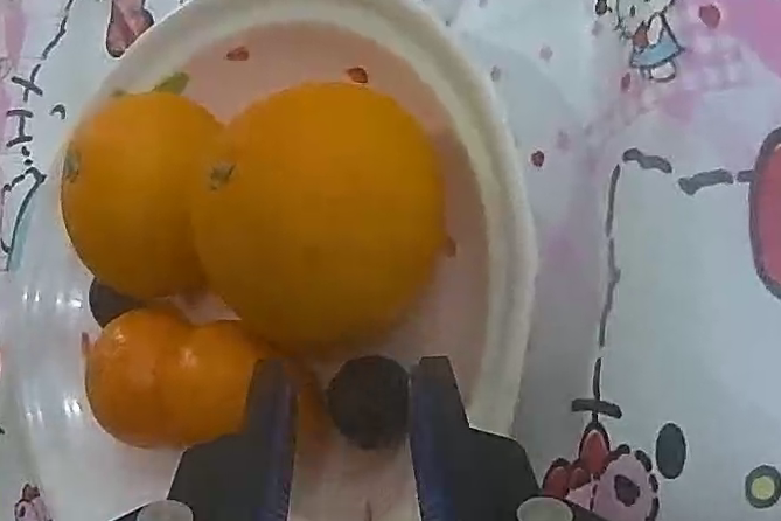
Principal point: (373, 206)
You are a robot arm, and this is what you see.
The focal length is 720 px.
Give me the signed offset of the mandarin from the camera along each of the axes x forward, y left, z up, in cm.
[18.1, 4.4, -4.6]
